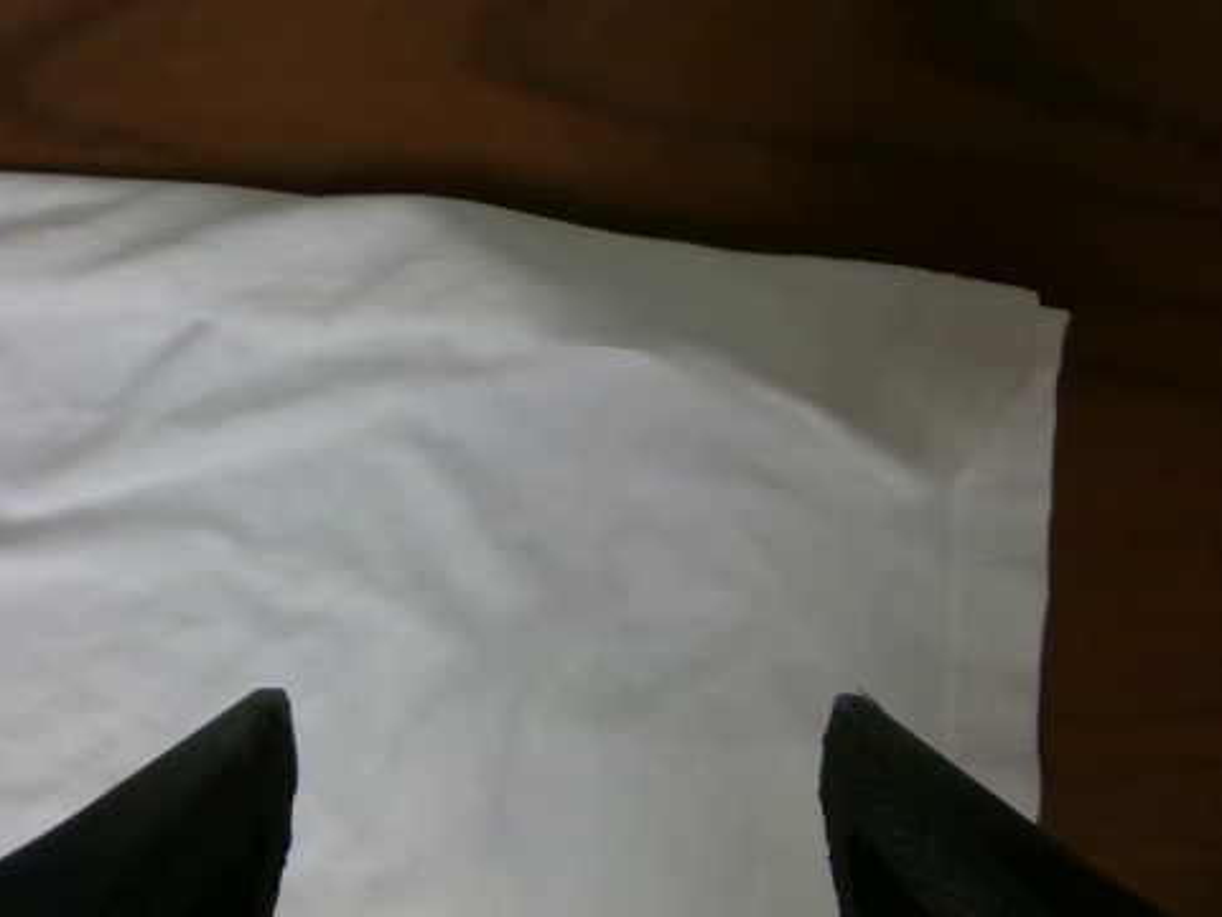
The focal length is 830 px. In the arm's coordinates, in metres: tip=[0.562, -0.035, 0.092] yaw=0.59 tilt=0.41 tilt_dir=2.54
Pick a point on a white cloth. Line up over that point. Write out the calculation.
White cloth: at (571, 492)
Spot straight below the gripper: (629, 587)
Offset right in the image ≈ -0.014 m
Offset up in the image ≈ 0.021 m
Image right, in the arm's axes = (cos(yaw), sin(yaw)) = (cos(0.59), sin(0.59)) = (0.831, 0.556)
Image up, in the arm's axes = (-sin(yaw), cos(yaw)) = (-0.556, 0.831)
Move = offset right · image right + offset up · image up = -0.014 · (0.831, 0.556) + 0.021 · (-0.556, 0.831) = (-0.023, 0.010) m
Goal = tip + move = (0.562, -0.035) + (-0.023, 0.010) = (0.539, -0.025) m
Length of the move = √((-0.023)² + 0.010²) = 0.025 m
Lined up already (within 0.02 m)? 0.025 ≥ 0.02, so no
